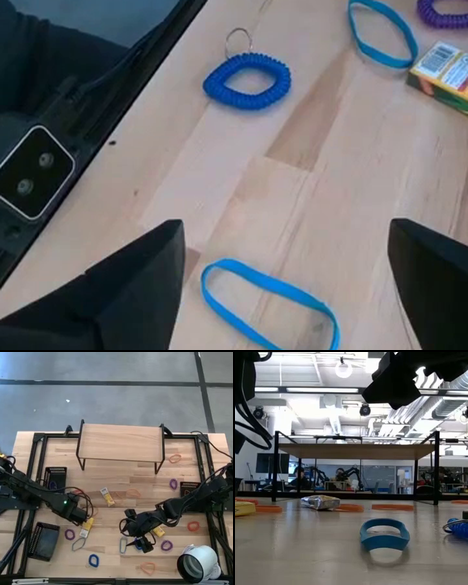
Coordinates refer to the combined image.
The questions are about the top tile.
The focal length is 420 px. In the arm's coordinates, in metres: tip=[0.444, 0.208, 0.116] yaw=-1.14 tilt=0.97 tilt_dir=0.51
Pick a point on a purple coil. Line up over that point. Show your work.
Purple coil: pixel (452, 2)
Spot straight below the gripper: (305, 337)
Gap right in the picture ≈ 0.125 m
Gap up in the picture ≈ 0.234 m
Picture right, in the arm's axes = (cos(yaw), sin(yaw)) = (cos(-1.14), sin(-1.14)) = (0.418, -0.909)
Picture up, in the arm's axes = (-sin(yaw), cos(yaw)) = (0.909, 0.418)
Move = gap right * picture right + gap up * picture up = 0.125 * (0.418, -0.909) + 0.234 * (0.909, 0.418) = (0.265, -0.016) m
Goal = tip + move = (0.444, 0.208) + (0.265, -0.016) = (0.709, 0.192) m
Distance to move = sqrt(0.265^2 + (-0.016)^2) = 0.265 m
Lined up before moving (within 0.02 m)? 0.265 >= 0.02, so no
